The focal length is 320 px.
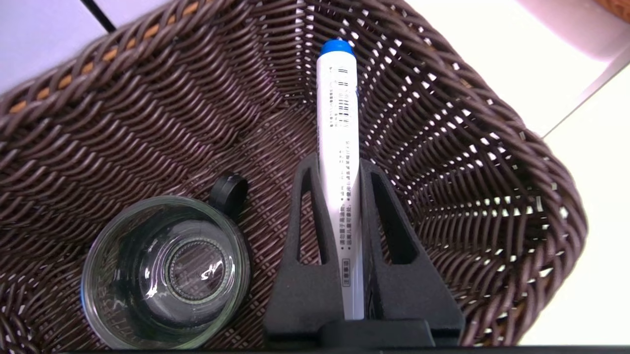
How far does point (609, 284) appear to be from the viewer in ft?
0.702

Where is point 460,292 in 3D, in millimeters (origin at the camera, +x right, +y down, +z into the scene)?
(66, 51, 142)

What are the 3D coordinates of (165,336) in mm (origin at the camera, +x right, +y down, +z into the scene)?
(-76, 80, 161)

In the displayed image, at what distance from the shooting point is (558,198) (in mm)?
129

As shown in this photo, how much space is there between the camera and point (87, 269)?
149mm

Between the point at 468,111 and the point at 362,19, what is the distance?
69mm

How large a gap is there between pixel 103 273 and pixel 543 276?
198mm

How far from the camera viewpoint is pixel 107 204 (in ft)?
0.634

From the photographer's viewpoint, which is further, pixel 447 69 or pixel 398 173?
pixel 398 173

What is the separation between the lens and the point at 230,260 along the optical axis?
0.197 meters

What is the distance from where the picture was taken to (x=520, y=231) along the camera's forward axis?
0.446 ft

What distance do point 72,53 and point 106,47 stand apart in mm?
15

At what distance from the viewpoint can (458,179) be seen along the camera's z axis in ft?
0.548

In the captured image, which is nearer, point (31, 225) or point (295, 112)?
point (31, 225)

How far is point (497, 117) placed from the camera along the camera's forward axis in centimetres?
13.7

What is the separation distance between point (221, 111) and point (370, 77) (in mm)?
97

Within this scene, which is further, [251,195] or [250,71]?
[251,195]
